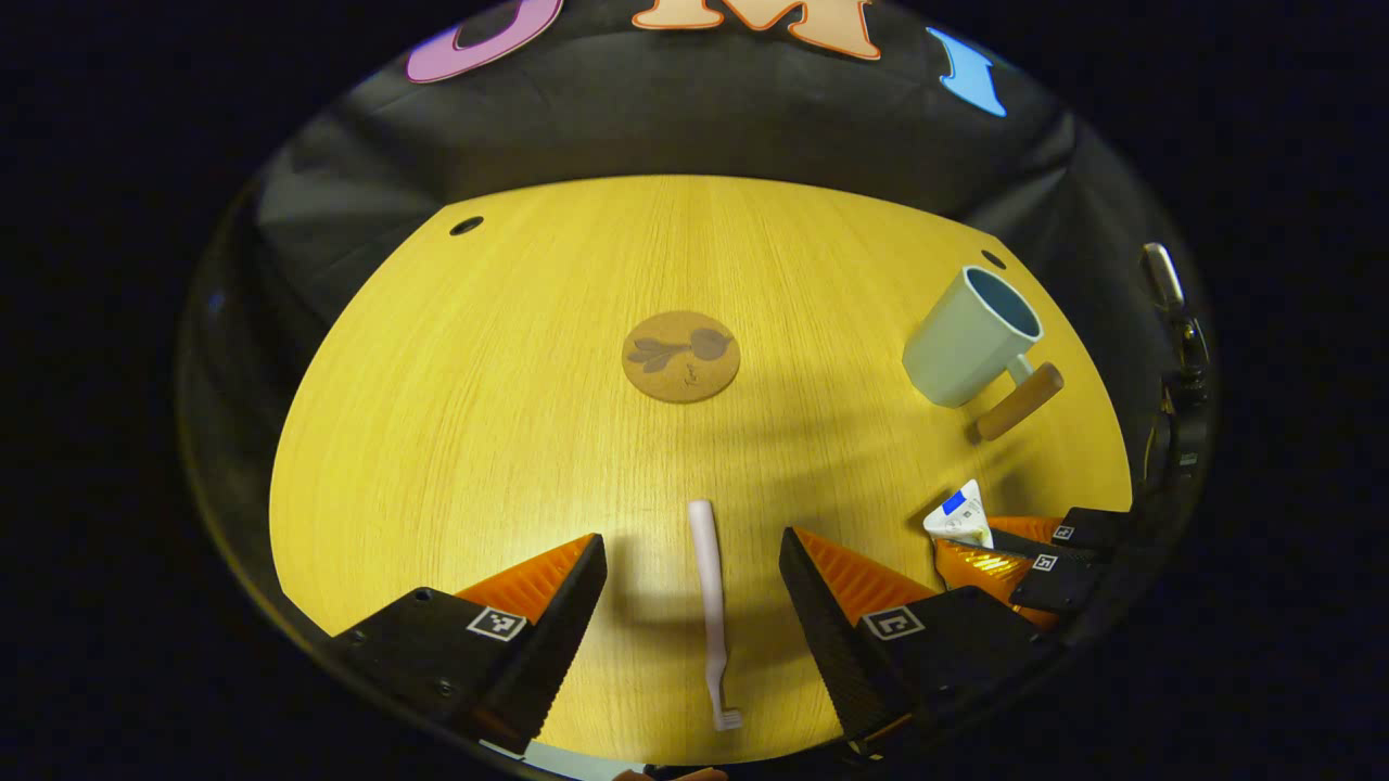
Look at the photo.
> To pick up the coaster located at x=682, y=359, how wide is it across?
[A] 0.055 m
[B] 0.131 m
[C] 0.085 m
[C]
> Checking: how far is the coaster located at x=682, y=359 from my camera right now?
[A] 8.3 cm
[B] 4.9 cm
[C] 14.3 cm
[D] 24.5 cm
[D]
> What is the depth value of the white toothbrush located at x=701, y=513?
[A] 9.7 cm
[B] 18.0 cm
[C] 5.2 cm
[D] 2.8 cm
[B]
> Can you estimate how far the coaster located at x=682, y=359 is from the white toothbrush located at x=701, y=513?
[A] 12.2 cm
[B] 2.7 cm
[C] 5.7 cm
[A]
